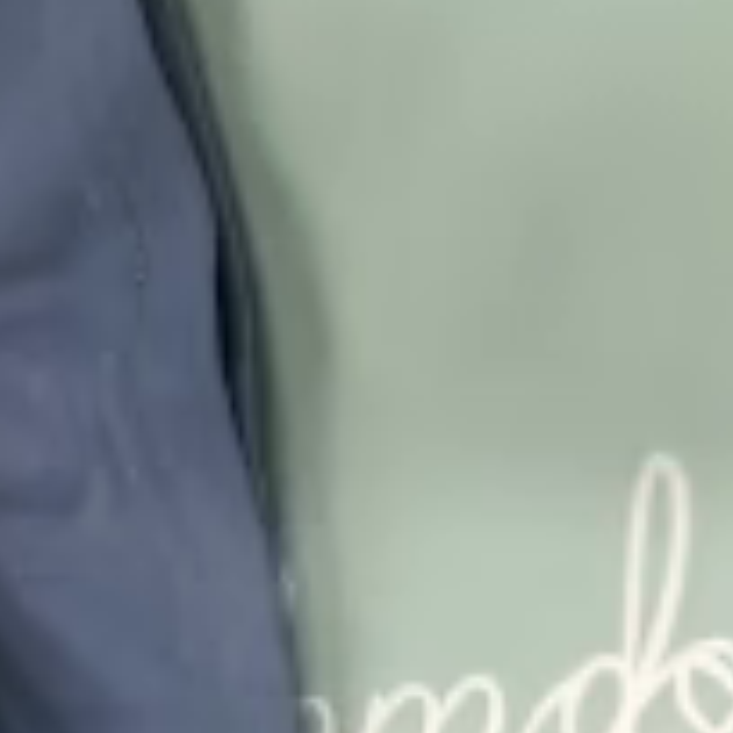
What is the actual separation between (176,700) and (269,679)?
0.02 m

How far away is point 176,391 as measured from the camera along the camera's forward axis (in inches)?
10.32

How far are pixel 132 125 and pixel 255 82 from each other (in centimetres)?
2.3

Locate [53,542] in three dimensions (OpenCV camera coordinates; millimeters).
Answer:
(-55, 31, 288)

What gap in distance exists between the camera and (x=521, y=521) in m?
0.23

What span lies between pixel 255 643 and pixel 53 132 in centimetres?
8.8

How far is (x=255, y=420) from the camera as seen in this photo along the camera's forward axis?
0.26 metres

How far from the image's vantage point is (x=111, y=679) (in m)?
0.29

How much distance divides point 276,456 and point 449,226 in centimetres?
5.0

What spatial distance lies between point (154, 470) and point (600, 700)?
82mm

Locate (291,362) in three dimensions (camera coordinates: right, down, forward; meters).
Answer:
(-0.011, -0.001, 0.251)

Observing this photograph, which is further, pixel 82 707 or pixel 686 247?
pixel 82 707

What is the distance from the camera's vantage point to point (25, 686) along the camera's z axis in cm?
29.9

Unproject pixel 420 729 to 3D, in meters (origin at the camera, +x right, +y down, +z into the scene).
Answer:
(0.009, 0.057, 0.254)

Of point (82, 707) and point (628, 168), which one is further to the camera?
point (82, 707)

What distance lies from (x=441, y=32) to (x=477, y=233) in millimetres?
27

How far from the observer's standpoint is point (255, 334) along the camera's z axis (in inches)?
10.01

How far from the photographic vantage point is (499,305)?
22.7 cm

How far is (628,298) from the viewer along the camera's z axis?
0.713 feet

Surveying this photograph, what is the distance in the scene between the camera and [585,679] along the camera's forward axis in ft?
0.78
